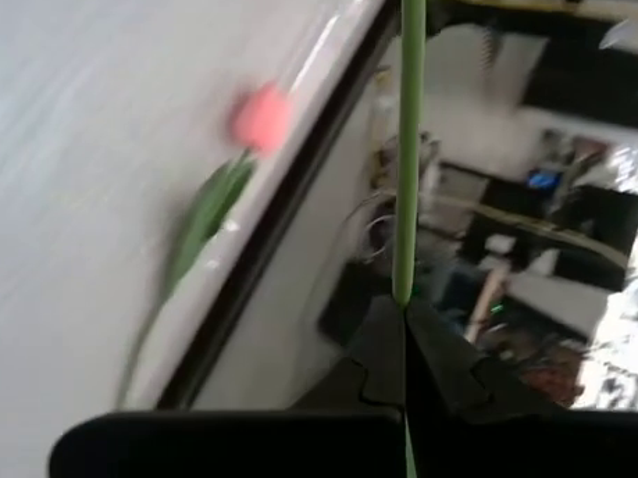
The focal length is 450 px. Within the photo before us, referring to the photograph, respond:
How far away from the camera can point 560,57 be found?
4.023m

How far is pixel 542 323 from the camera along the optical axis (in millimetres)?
2934

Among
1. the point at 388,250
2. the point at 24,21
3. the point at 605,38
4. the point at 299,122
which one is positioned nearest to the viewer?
the point at 24,21

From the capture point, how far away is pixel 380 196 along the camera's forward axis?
2.991 m

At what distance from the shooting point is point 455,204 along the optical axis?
10.625ft

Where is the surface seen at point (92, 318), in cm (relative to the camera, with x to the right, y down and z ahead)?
(-13.2, 4.7, 27.4)

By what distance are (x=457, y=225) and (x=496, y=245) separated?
0.314m

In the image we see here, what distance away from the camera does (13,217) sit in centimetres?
21.7

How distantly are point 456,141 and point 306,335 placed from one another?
2.353 metres

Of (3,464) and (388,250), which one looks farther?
(388,250)

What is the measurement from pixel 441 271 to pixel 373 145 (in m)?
0.907

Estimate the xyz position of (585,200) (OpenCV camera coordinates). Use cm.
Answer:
(177.3, -25.4, 283.3)

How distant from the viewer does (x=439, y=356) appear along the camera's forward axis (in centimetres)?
7.2

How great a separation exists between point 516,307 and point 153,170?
3.174 m

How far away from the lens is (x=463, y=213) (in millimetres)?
3193

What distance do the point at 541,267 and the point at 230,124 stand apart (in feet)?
9.867

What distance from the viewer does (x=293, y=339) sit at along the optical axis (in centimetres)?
256.5

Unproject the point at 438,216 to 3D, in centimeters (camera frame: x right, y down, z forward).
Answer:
(88.5, -16.8, 325.0)

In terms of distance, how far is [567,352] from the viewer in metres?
2.833

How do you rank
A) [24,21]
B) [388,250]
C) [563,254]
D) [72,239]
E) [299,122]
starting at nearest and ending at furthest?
1. [24,21]
2. [72,239]
3. [299,122]
4. [563,254]
5. [388,250]

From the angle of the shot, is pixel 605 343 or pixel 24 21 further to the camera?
pixel 605 343

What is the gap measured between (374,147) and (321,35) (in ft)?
7.651

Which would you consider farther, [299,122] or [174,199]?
[299,122]
